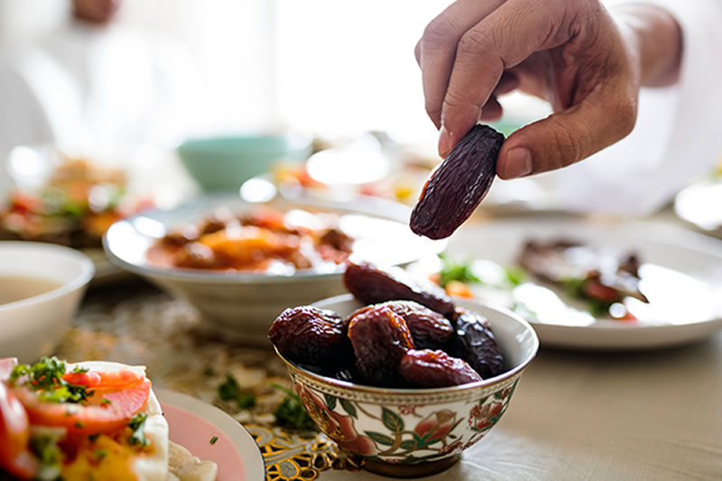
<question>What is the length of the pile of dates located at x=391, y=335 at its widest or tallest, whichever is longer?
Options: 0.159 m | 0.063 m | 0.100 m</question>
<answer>0.100 m</answer>
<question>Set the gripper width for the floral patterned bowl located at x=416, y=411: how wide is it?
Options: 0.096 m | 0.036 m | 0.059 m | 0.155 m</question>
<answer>0.096 m</answer>
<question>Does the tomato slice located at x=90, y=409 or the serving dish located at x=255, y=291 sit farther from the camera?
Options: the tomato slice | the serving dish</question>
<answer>the serving dish</answer>
